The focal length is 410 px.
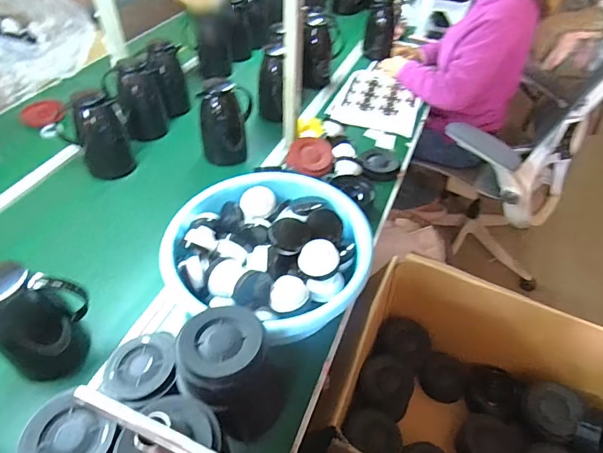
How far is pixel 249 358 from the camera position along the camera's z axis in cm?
54.5

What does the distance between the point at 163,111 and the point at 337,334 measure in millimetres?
821

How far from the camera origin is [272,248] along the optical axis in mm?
784

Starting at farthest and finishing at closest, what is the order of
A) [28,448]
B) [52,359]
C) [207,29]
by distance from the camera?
[207,29] → [52,359] → [28,448]

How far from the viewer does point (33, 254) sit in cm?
94.0

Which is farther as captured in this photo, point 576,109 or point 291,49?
point 576,109

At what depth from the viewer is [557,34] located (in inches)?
73.25

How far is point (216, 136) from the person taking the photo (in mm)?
1083

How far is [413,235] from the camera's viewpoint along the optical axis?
151.3cm

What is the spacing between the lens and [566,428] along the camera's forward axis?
988 millimetres

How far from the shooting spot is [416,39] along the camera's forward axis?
63.67 inches

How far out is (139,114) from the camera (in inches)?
45.47

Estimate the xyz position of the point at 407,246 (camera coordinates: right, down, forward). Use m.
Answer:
(0.382, 0.071, 1.470)

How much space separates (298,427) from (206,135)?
0.737m

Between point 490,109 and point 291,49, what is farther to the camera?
point 490,109

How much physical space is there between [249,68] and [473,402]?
4.157 ft

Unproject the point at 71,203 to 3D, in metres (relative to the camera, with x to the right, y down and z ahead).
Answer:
(-0.592, -0.058, 1.046)

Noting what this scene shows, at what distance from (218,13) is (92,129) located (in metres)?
0.588

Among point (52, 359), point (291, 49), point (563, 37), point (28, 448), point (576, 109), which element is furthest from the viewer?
point (563, 37)

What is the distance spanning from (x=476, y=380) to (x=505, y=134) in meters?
1.912

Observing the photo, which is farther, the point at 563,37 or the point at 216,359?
the point at 563,37

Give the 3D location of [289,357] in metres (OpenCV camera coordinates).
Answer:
(-0.023, 0.238, 0.742)

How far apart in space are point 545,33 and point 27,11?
2108 millimetres
